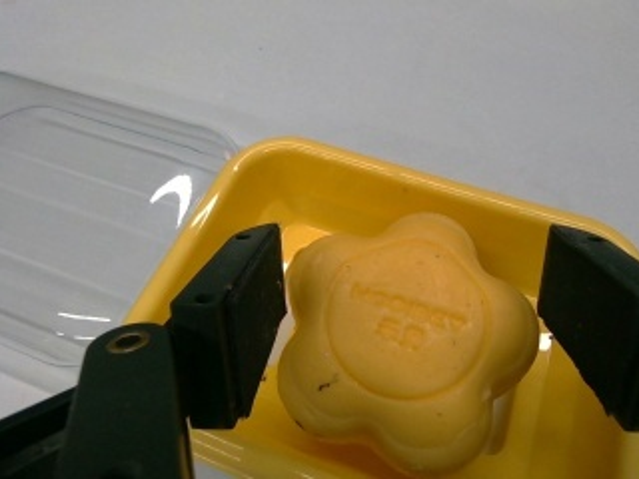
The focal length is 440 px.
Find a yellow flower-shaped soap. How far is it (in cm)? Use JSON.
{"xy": [406, 338], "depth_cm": 9.7}
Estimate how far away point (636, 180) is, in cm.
17.4
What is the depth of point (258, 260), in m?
0.08
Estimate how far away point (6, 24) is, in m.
0.23
